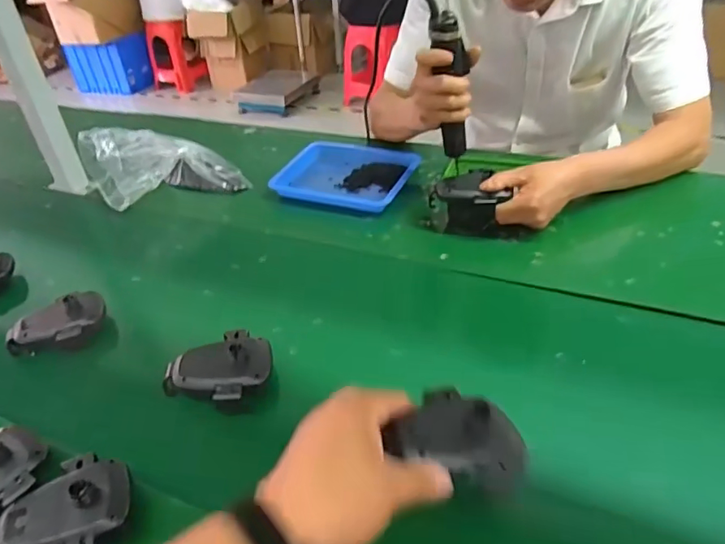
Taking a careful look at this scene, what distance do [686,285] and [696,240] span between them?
112 mm

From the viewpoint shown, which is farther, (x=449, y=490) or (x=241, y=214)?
(x=241, y=214)

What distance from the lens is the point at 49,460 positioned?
0.447 m

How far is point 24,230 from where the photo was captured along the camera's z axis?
1006 millimetres

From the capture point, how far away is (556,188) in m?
0.691

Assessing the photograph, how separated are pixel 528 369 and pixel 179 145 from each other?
0.671m

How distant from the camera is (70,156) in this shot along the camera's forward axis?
3.071ft

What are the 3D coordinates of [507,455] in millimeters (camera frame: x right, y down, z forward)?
(105, 133, 378)

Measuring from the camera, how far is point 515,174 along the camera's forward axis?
0.698 m

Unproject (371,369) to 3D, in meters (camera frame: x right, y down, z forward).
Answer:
(0.010, 0.112, 0.587)

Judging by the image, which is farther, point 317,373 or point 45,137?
point 45,137

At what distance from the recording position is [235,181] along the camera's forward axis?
0.906m

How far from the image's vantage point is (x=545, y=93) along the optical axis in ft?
3.094

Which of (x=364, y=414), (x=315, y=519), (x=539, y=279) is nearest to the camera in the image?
(x=315, y=519)

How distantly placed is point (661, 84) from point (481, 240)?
0.378m

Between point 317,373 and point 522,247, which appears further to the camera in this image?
point 522,247

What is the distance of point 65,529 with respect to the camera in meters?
0.386

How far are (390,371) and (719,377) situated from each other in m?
0.323

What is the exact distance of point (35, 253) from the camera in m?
1.014

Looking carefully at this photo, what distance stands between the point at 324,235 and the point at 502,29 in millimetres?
506

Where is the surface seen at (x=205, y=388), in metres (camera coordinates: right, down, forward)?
(-0.162, 0.120, 0.522)

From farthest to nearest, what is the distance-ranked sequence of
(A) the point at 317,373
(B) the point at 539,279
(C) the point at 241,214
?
(C) the point at 241,214, (B) the point at 539,279, (A) the point at 317,373

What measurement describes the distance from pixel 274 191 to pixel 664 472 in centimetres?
66.7
